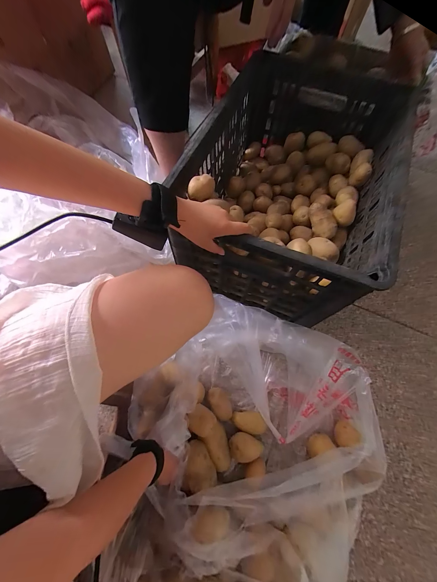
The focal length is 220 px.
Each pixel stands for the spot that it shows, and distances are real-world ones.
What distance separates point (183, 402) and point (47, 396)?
0.844ft

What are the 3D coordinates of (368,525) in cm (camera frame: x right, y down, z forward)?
(28.3, 44.2, 41.2)

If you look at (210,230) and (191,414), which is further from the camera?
(191,414)

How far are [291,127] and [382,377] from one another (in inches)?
25.77

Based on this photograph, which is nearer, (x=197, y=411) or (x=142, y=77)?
(x=197, y=411)

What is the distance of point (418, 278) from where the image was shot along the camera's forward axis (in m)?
0.599

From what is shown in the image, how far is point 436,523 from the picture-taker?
1.365 ft

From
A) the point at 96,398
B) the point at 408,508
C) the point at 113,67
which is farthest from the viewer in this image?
the point at 113,67

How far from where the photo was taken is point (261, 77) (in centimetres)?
46.9

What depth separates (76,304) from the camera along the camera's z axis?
202 mm

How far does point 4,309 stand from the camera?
215mm

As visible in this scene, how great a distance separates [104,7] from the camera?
1.922 ft

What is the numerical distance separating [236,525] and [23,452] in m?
0.339

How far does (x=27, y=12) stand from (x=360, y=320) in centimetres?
127.7

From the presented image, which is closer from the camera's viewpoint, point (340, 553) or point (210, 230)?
point (210, 230)

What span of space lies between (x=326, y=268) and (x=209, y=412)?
0.334m

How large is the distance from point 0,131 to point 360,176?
54.4 centimetres

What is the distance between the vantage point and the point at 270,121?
582 mm

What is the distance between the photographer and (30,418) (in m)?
0.182

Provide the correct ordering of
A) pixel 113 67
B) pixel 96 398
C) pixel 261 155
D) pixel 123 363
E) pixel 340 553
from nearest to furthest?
1. pixel 96 398
2. pixel 123 363
3. pixel 340 553
4. pixel 261 155
5. pixel 113 67

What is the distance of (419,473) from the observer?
0.443 metres

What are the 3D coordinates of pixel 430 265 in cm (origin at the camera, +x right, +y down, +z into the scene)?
(59.2, -7.2, 61.2)

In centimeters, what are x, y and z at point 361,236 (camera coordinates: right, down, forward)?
(25.2, -9.6, 38.5)
